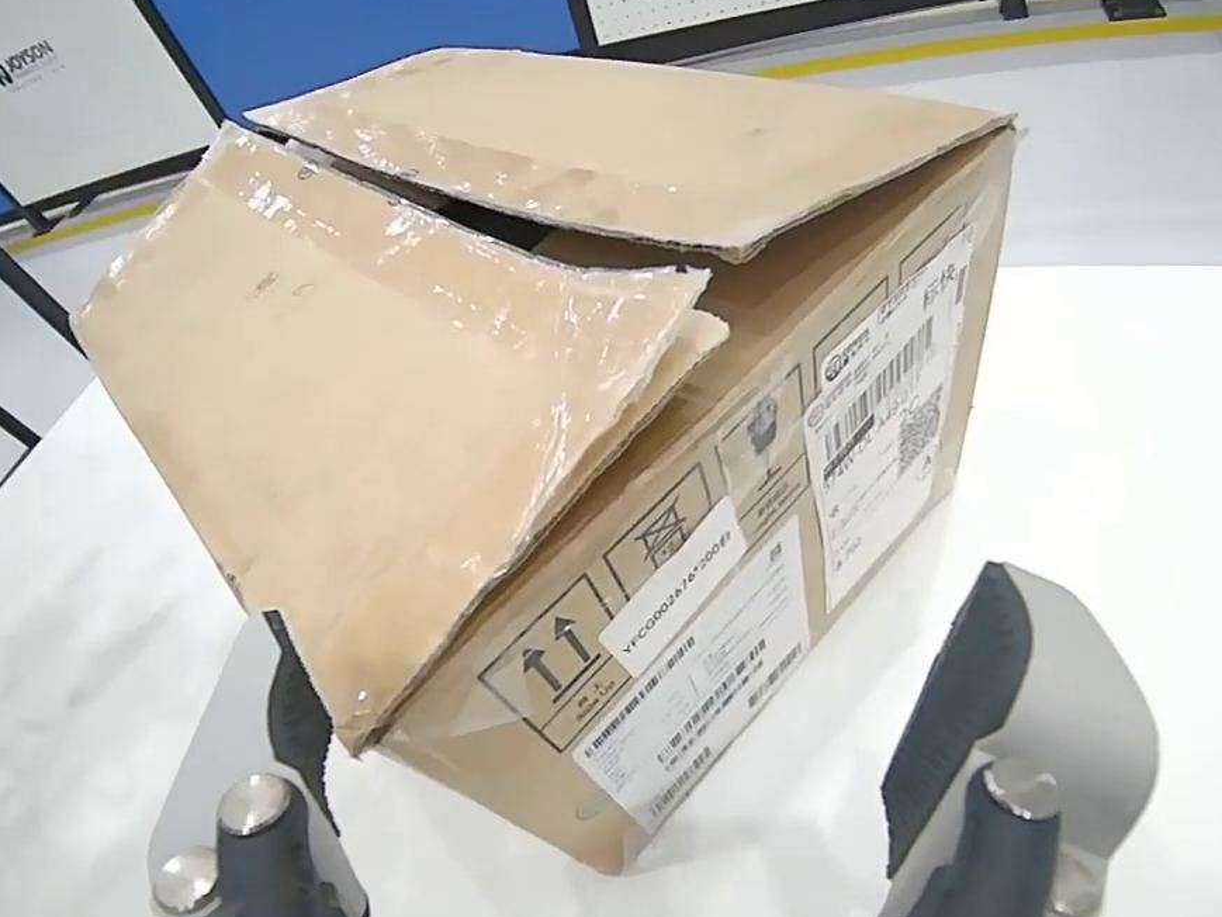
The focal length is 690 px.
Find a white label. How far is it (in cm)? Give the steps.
Location: (713, 544)
Opposite edges: (617, 660), (736, 518)
Apparent span = √((736 − 617)² + (660 − 518)²) = 185 px
Physical span ≈ 5.1 cm
Depth = focal length × physical span ÷ apparent span = 690 × 5.1 ÷ 185 = 19.0 cm
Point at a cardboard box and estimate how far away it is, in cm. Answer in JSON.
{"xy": [557, 386], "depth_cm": 15.3}
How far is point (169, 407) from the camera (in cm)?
21.9
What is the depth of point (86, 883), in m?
0.32
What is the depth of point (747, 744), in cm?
28.6
